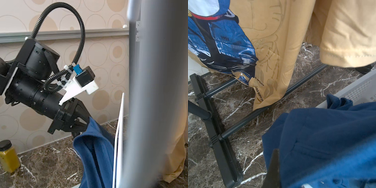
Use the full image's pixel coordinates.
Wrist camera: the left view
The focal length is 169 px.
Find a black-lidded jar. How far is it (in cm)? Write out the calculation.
Location: (8, 157)
Edge pixels: (0, 141), (14, 171)
Size in the image = sqrt((14 - 0)**2 + (171 - 141)**2) = 33 px
True size ~ 11.4 cm
Distance = focal length * true size / size in the image = 169 * 11.4 / 33 = 58.4 cm
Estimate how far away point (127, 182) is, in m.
0.063
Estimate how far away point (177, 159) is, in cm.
57.0
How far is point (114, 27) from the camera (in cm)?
81.5
